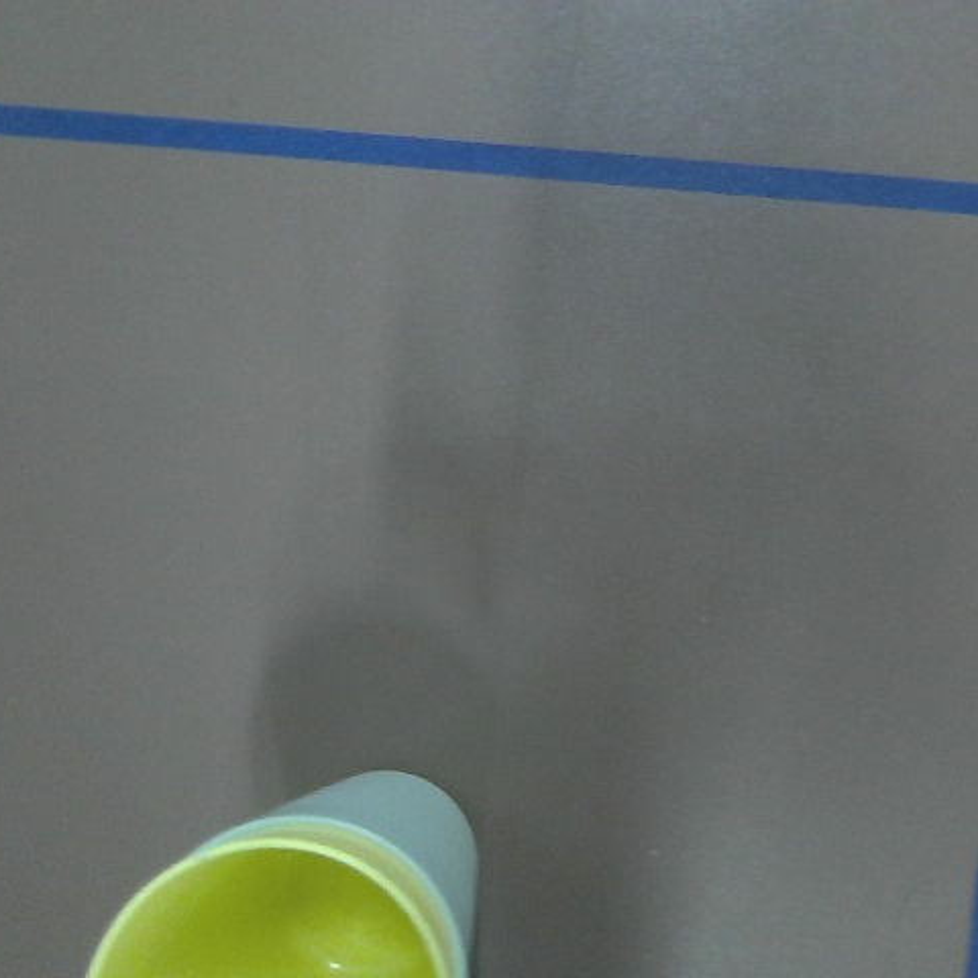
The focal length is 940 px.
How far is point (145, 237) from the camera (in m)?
0.307
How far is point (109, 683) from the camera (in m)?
0.301
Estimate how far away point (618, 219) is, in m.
0.303
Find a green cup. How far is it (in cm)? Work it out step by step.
Position in the image: (212, 921)
Edge pixels: (159, 875), (475, 875)
Span in the image = 475 - 159 = 316 px
Actual span ~ 8.2 cm
Depth = focal length * actual span / span in the image = 940 * 8.2 / 316 = 24.4 cm
